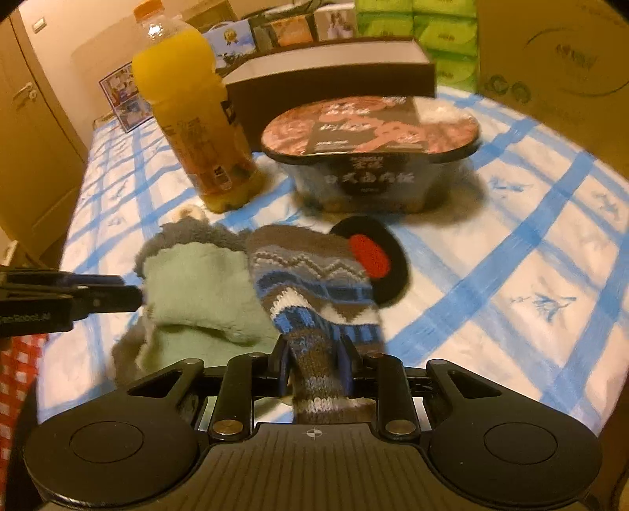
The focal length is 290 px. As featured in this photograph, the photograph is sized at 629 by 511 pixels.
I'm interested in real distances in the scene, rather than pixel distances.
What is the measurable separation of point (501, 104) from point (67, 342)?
2.542 ft

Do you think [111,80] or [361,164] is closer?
[361,164]

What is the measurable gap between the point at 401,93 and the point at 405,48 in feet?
0.81

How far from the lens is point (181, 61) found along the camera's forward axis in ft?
0.68

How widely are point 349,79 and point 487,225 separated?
0.23m

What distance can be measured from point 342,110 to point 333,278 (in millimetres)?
194

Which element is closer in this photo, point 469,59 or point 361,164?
point 361,164

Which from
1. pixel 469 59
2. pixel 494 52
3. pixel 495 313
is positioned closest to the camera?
pixel 495 313

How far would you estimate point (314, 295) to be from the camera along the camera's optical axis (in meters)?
0.16

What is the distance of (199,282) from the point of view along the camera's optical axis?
207 mm

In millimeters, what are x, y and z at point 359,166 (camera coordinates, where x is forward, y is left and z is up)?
(234, -38, 88)

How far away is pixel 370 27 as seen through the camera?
1.512ft

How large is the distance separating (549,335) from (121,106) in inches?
43.94

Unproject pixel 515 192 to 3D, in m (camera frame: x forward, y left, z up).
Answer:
(0.270, -0.231, 0.090)

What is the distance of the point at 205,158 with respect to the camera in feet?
0.95

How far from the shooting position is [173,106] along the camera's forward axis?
0.24 m

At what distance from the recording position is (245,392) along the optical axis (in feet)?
0.23

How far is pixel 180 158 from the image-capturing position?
11.61 inches

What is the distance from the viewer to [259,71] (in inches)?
20.17

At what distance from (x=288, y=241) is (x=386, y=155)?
0.11m

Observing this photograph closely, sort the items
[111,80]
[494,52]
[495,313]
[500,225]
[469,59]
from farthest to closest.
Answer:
1. [111,80]
2. [469,59]
3. [494,52]
4. [500,225]
5. [495,313]

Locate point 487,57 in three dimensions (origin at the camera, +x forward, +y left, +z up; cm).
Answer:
(35.9, -31.9, 39.2)

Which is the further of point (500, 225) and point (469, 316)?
point (500, 225)
